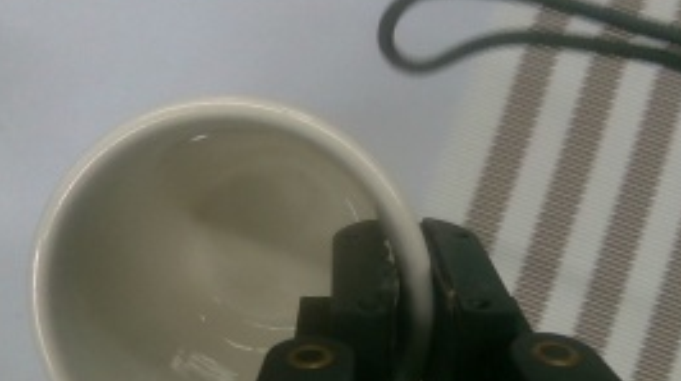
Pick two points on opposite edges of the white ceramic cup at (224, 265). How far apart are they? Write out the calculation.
True span ≈ 7.1 cm
Edge pixels: (33, 295), (421, 236)
Apparent span = √((421 − 33)² + (295 − 236)²) = 392 px
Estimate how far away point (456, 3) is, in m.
0.191
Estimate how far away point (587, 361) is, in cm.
6.8
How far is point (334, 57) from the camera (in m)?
0.189
